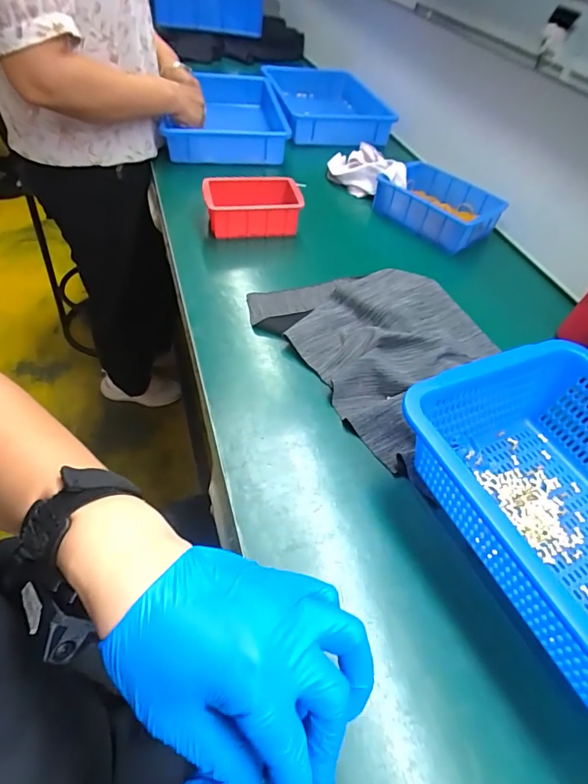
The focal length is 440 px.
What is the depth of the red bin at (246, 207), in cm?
71.1
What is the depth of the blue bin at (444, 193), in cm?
77.0
